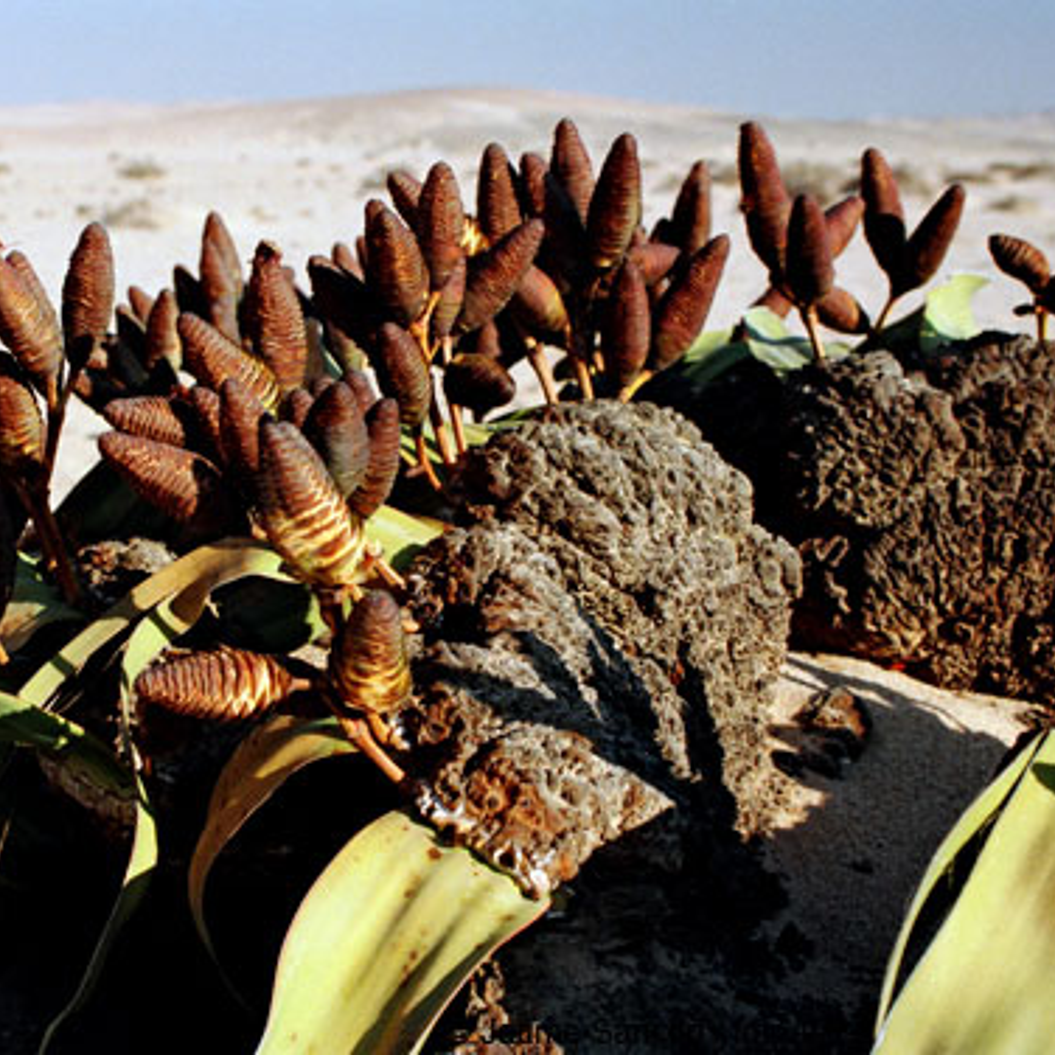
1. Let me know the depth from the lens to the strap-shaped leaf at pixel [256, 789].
91.7 cm.
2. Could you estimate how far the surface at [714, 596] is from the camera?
109.8 cm.
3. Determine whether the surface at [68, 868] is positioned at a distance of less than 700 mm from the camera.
No.
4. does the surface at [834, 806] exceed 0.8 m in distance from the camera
Yes.
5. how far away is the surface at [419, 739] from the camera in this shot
96.5 cm.
